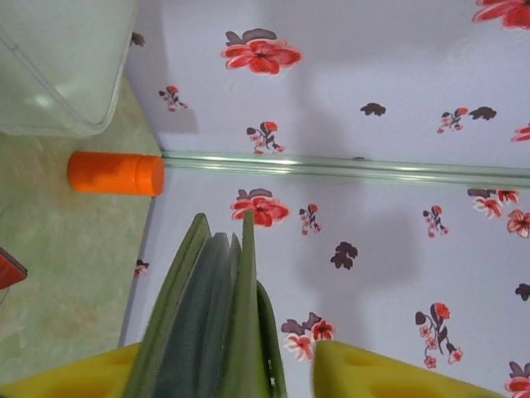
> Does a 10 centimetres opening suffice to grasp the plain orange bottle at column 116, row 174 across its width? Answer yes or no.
yes
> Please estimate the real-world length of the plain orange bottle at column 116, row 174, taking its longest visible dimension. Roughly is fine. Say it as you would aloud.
twelve centimetres
